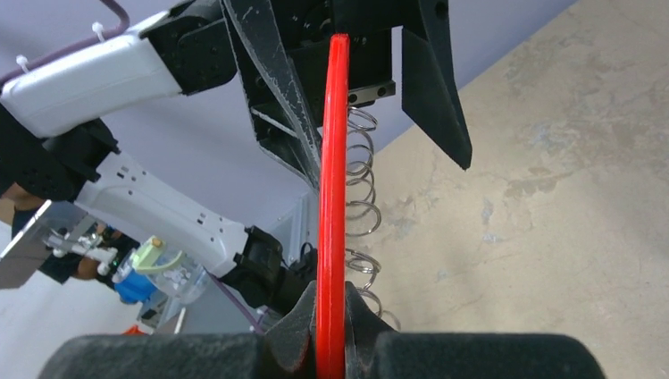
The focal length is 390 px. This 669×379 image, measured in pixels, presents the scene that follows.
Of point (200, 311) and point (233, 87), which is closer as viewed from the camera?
point (233, 87)

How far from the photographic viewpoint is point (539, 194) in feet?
1.39

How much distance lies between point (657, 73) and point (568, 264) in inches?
9.46

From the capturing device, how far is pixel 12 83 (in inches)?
14.18

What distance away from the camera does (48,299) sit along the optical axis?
7.673 feet

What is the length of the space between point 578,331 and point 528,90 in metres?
0.35

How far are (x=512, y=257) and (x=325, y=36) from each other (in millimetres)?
305

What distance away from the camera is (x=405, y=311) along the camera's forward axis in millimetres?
456

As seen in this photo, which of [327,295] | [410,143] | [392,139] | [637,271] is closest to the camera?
[327,295]

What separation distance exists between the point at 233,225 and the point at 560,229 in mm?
391

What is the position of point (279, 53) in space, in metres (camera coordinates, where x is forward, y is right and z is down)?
(0.184, -0.026, -0.064)

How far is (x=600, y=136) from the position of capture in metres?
0.41

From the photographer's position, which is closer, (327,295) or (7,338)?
(327,295)

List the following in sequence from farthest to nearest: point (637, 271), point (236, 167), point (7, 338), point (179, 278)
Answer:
point (7, 338)
point (179, 278)
point (236, 167)
point (637, 271)

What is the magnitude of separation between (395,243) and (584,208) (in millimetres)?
240

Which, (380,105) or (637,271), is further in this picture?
(380,105)

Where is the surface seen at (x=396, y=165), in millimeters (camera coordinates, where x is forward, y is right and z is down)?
(674, 107, -41)

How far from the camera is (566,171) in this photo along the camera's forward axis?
41.9 cm

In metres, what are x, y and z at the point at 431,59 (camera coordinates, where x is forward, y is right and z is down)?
(0.195, 0.049, -0.065)

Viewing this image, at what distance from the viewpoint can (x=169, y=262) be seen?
0.86 metres

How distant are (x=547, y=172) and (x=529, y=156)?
3.9 cm

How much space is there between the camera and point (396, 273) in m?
0.51

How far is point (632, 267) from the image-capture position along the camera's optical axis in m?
0.31
